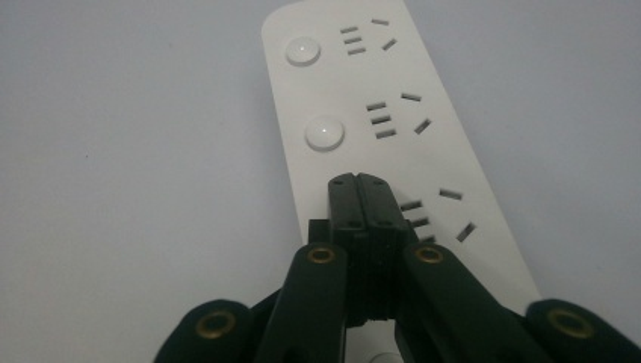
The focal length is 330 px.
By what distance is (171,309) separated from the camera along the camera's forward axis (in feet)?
0.441

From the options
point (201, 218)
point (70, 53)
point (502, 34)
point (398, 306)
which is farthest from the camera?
point (70, 53)

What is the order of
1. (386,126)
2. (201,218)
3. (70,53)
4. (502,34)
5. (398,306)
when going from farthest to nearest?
(70,53) → (502,34) → (201,218) → (386,126) → (398,306)

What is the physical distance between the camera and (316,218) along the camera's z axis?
0.315 feet

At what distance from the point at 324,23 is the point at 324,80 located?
0.105 ft

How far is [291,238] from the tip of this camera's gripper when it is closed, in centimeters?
4.1

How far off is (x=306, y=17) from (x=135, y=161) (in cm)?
10.9

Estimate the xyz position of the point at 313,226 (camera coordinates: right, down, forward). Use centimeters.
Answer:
(-0.2, 1.2, 8.9)

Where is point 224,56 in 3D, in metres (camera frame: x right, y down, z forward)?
(-0.054, -0.071, 0.186)

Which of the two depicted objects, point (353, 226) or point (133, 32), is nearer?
point (353, 226)

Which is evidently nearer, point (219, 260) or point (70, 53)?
point (219, 260)

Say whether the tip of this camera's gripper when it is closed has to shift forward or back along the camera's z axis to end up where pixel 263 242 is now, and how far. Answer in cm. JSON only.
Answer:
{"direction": "forward", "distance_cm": 3.0}

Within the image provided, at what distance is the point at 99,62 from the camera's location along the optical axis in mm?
192

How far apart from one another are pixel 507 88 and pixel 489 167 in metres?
0.046

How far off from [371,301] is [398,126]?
0.071 meters

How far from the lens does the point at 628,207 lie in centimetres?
13.6

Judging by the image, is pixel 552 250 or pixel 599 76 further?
pixel 599 76

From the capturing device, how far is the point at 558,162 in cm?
14.6

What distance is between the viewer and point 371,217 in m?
0.071

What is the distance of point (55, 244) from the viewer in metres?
0.150

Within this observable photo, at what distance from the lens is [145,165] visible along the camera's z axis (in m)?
0.162

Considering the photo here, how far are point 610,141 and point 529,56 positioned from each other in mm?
56

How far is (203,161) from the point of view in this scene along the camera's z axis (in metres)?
0.161

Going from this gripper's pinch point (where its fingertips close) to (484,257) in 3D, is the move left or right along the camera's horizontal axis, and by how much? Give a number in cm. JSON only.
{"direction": "right", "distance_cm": 4.2}

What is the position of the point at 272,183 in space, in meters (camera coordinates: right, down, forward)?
(-0.022, 0.001, 0.153)

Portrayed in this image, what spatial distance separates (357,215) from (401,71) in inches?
3.24

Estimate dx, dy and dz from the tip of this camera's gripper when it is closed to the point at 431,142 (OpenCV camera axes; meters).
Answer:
(0.032, -0.020, 0.007)
